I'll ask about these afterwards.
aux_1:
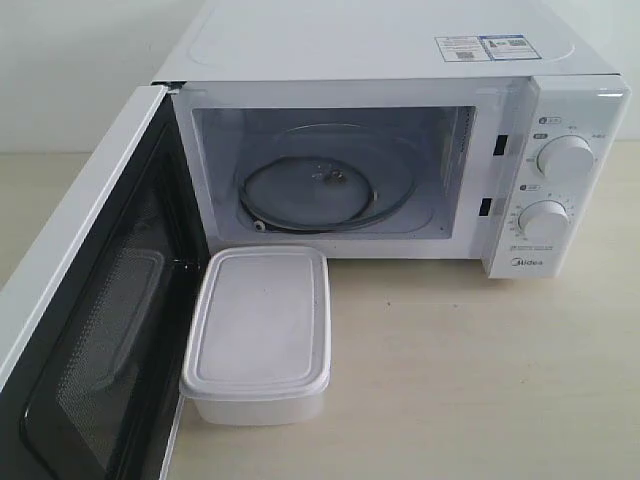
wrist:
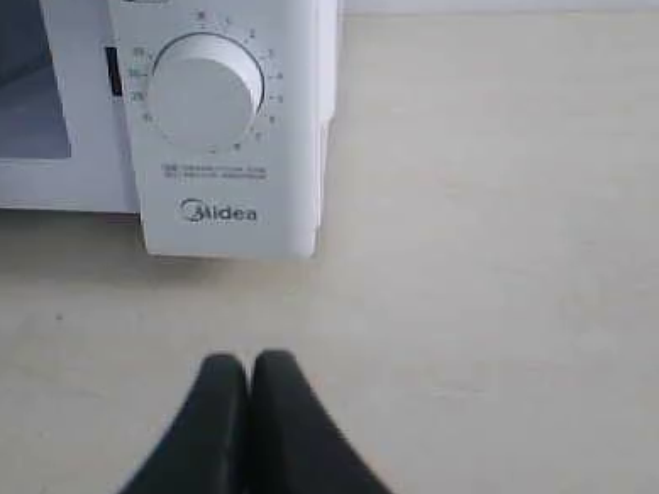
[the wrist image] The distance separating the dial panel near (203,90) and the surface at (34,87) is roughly 18.3 centimeters.
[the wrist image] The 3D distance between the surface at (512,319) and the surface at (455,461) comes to 8.9 centimeters.
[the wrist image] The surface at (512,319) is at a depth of 40.0 centimeters.
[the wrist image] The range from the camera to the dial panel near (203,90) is 32.5 centimeters.
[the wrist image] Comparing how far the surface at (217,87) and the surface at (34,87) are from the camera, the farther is the surface at (34,87).
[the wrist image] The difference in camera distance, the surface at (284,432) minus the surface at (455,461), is -24.3 centimeters.
